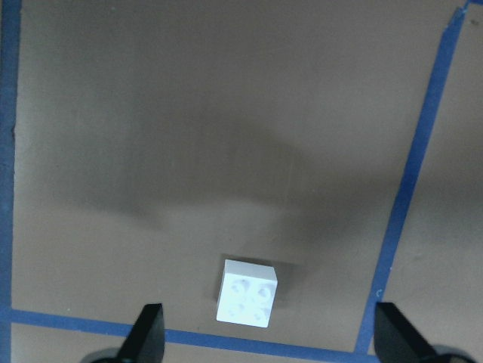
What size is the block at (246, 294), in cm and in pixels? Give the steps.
Actual span ≈ 3.6 cm
Edges: (242, 324), (252, 264)
Span in pixels = √((252 − 242)² + (324 − 264)²) = 61 px
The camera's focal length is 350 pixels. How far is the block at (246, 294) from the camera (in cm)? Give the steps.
Depth = focal length × actual span ÷ span in pixels = 350 × 3.6 ÷ 61 = 20.7 cm
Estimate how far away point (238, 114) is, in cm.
20.1
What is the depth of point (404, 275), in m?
0.23
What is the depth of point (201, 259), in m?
0.22
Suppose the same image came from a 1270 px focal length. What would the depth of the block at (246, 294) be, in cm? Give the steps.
Depth = focal length × actual span ÷ span in pixels = 1270 × 3.6 ÷ 61 = 75.0 cm
